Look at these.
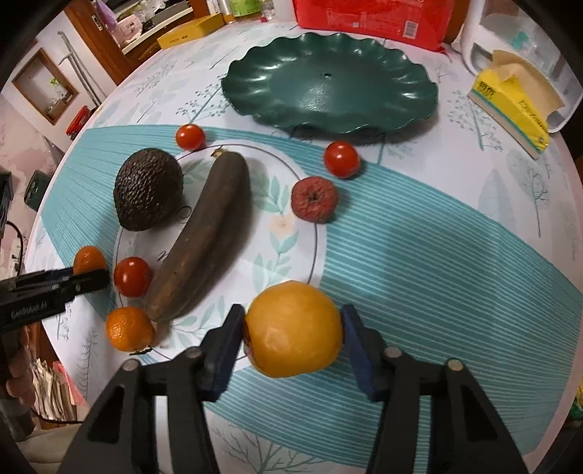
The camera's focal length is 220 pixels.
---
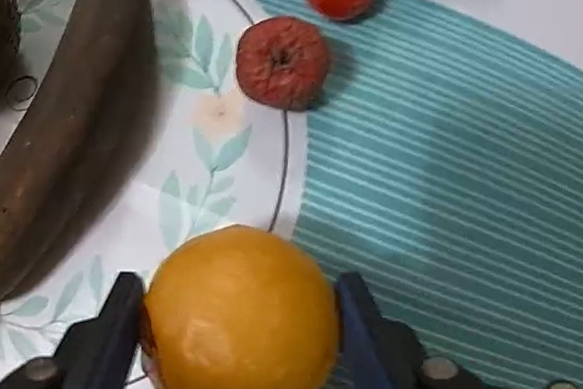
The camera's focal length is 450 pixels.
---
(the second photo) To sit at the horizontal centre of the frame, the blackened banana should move right.
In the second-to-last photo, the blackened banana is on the left.
